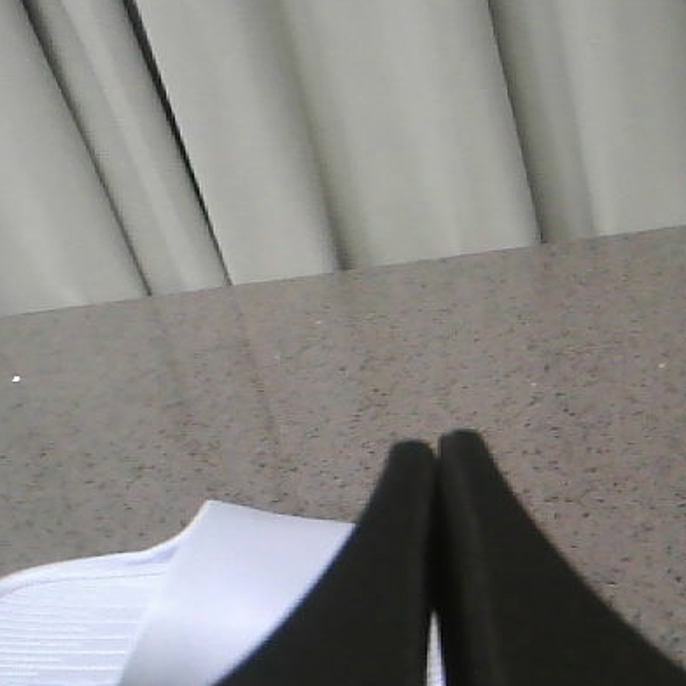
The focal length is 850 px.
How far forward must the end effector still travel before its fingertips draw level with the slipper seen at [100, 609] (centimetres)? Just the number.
19
